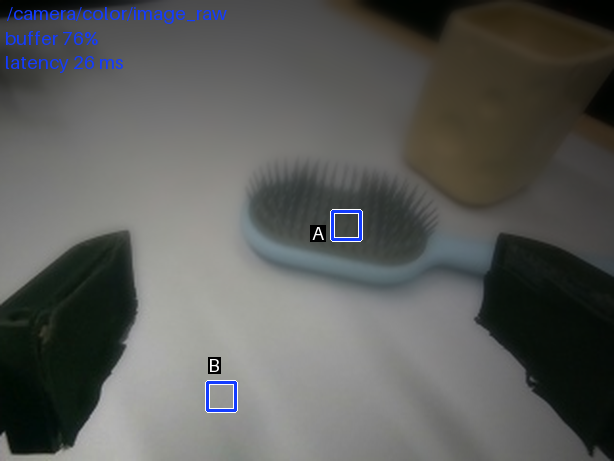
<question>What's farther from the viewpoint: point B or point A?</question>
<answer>point A</answer>
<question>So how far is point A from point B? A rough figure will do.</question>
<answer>11 cm</answer>
